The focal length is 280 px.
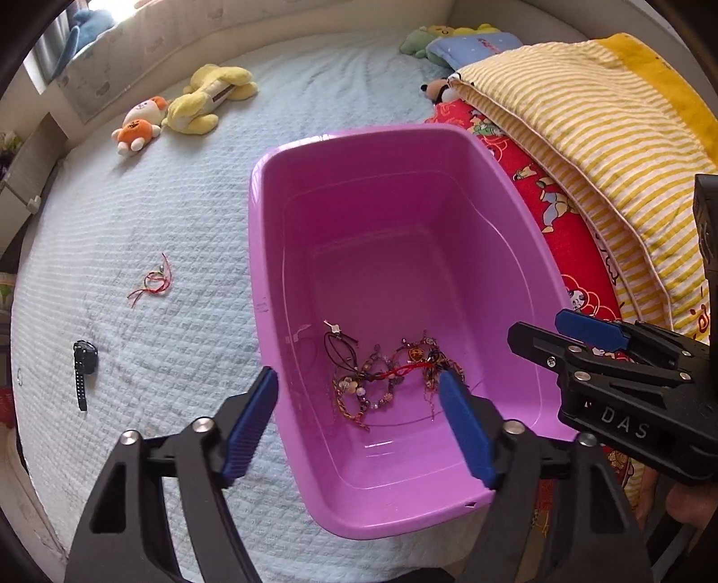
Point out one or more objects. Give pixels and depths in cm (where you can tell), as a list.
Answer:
- black watch (83, 363)
- red string bracelet (155, 280)
- purple bin (269, 232): 22.9 cm
- bed (157, 202): 43.4 cm

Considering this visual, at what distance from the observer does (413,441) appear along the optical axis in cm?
32.8

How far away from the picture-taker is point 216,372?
347 millimetres

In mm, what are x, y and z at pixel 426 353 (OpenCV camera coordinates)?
(91, 73, 366)

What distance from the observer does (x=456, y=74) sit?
10.84 inches

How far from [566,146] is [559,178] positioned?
0.042 m

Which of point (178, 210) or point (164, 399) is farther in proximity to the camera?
point (178, 210)

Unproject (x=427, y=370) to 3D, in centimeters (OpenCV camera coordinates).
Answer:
(9.2, 9.5, 35.7)

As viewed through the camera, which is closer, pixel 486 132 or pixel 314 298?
pixel 486 132

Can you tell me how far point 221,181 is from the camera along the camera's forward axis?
0.446m

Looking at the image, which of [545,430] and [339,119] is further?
[339,119]

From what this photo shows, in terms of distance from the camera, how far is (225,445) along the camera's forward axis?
70mm

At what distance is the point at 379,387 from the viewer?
353 millimetres

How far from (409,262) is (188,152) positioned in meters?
0.552

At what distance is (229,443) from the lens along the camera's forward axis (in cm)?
7.0

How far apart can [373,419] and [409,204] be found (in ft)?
0.984

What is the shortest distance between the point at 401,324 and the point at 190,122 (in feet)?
2.161

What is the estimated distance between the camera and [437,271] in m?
0.406
